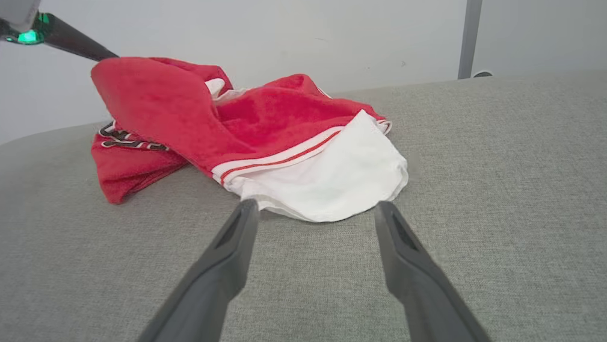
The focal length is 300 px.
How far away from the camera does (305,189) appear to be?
8.25 inches

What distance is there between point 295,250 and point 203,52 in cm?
52.6

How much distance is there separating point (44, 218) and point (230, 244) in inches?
12.17

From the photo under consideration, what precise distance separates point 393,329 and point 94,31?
0.734m

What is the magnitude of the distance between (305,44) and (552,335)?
54.4 centimetres

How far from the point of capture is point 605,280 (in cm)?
15.4

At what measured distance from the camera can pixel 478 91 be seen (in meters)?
0.335

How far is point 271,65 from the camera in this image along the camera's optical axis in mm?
596

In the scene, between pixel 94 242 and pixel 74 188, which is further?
pixel 74 188

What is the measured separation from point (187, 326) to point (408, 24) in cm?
58.3

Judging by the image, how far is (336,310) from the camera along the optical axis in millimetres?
172

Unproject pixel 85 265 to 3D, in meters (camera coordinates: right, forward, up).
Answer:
(-0.169, 0.234, -0.073)

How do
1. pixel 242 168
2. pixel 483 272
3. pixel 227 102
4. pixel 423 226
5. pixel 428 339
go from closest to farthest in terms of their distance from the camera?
pixel 428 339, pixel 483 272, pixel 423 226, pixel 242 168, pixel 227 102

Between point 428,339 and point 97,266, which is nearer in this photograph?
point 428,339

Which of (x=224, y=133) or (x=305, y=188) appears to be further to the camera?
(x=224, y=133)

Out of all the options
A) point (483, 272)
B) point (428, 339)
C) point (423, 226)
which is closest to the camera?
point (428, 339)

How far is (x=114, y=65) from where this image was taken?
0.847 ft

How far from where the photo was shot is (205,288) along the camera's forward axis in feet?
0.244

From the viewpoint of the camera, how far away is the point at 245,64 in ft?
1.968

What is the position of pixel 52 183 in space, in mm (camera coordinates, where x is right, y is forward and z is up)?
(-288, 342, -15)

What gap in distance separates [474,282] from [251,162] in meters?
0.173

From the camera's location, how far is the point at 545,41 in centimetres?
51.4

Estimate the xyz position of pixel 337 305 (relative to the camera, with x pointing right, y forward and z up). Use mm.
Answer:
(19, 174, -77)
